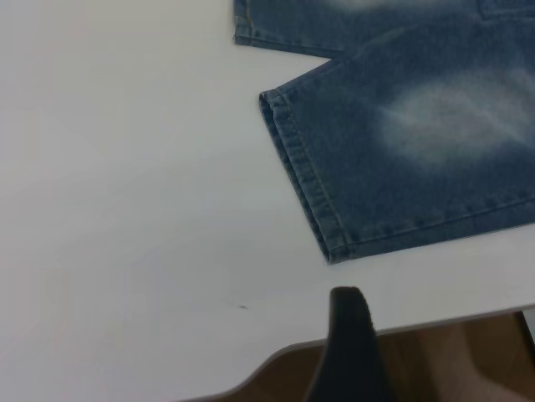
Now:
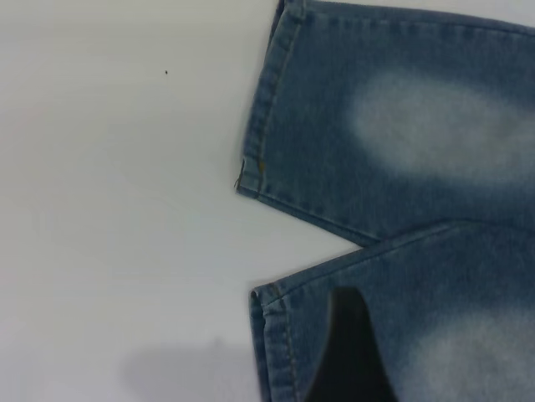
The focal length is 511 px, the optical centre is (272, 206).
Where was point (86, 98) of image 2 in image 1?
[119, 9]
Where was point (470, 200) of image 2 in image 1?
[407, 14]
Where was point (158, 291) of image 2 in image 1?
[194, 109]
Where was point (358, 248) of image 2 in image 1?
[332, 59]
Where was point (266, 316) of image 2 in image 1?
[272, 107]
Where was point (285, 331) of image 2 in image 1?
[289, 116]
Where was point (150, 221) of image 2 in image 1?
[179, 71]
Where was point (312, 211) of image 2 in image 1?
[294, 43]
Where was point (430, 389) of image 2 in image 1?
[399, 129]
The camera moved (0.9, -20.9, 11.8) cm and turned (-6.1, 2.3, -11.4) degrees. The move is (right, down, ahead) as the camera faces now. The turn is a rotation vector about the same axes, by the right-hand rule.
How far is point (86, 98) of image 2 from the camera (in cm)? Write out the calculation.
Same point in image 1: (119, 9)
Lens distortion: small
Without the rotation = (119, 9) rotated by (6.1, -2.3, 11.4) degrees = (138, -90)
Shift in y = -90 - 98 = -188 px
Pixels from centre = -90 - 206 = -296 px
Depth = (focal length · move down - pixels from centre · move ahead) / shift = (511 · (-20.9) - (-296) · 11.8) / (-188) = (-10679.9 - (-3492.8)) / (-188) = -7187.1 / (-188) = 38.2 cm
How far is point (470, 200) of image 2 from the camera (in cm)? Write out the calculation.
Same point in image 1: (407, 14)
Lens distortion: small
Without the rotation = (407, 14) rotated by (6.1, -2.3, 11.4) degrees = (433, -18)
Shift in y = -18 - 200 = -218 px
Pixels from centre = -18 - 206 = -224 px
Depth = (focal length · move down - pixels from centre · move ahead) / shift = (511 · (-20.9) - (-224) · 11.8) / (-218) = (-10679.9 - (-2643.2)) / (-218) = -8036.7 / (-218) = 36.9 cm
